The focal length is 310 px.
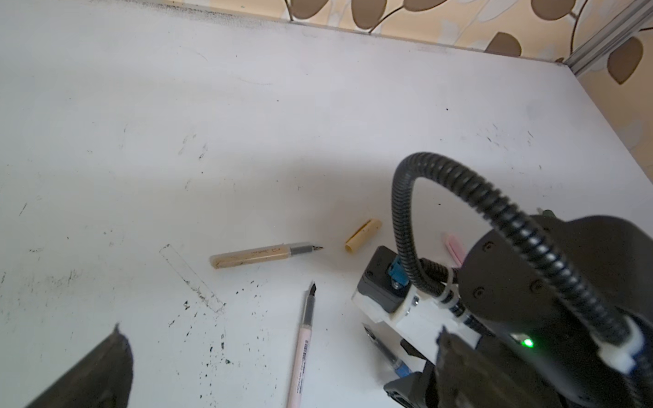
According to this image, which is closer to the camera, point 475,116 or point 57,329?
point 57,329

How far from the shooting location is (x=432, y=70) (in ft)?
1.933

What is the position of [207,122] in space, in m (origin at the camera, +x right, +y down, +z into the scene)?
(-0.159, -0.101, 0.385)

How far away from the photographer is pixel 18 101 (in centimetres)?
31.2

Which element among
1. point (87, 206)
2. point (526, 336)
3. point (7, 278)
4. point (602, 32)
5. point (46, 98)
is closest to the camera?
point (526, 336)

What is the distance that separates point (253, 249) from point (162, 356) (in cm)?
12.4

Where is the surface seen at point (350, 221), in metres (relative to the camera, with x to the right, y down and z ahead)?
(0.026, 0.019, 0.395)

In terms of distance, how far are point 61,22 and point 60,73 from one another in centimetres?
9.6

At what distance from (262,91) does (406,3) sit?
0.339 metres

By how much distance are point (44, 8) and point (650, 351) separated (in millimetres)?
648

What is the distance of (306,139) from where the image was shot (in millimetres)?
426

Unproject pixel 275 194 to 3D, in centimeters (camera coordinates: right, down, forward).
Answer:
(-6.4, -1.2, 37.6)

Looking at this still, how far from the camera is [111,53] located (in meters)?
0.379

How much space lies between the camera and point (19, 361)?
234 millimetres

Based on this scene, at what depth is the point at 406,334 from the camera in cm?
23.9

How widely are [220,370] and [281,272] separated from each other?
4.06 inches

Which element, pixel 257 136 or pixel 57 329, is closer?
pixel 57 329

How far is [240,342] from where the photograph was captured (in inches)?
11.79

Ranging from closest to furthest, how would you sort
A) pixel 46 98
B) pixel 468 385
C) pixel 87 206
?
pixel 468 385 → pixel 87 206 → pixel 46 98

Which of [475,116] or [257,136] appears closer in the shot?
[257,136]

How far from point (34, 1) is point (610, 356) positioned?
2.157 feet

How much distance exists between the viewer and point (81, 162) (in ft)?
1.018

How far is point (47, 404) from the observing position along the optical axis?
0.062 metres
